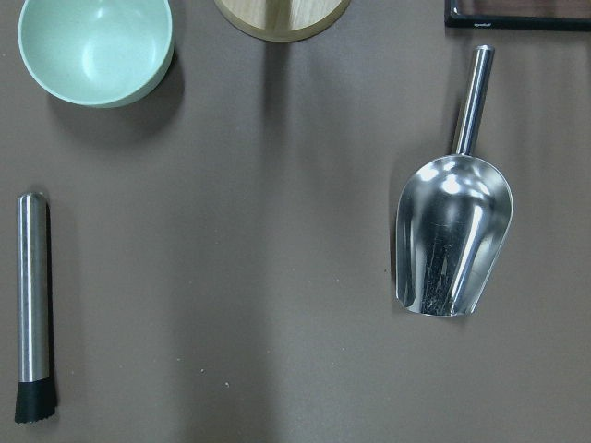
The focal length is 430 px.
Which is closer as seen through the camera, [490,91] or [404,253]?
[404,253]

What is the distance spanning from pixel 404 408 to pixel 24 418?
33.7 centimetres

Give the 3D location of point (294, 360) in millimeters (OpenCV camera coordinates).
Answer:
(-2, 131, 397)

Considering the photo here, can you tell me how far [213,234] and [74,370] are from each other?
0.600 feet

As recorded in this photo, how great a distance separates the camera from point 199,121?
41.4cm

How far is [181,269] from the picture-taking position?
0.405m

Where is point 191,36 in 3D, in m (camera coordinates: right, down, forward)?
(-0.103, -0.181, 0.420)

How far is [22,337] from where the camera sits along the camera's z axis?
0.385 meters

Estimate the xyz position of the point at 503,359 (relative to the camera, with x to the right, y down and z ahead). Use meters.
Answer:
(0.191, 0.128, 0.392)

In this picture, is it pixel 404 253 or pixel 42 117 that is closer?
pixel 404 253

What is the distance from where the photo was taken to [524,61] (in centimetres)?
41.0

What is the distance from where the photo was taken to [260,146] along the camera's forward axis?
0.411 m

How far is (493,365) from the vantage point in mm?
392

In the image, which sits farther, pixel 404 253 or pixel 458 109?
pixel 458 109

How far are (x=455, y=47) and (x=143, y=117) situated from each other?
31.0 cm

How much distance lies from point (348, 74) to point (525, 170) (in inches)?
7.54

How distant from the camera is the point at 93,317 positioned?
404mm

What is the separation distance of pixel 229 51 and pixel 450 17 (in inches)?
8.43

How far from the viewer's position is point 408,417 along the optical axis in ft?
1.285

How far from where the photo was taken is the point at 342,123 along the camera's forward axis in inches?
16.17

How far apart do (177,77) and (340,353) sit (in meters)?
0.306
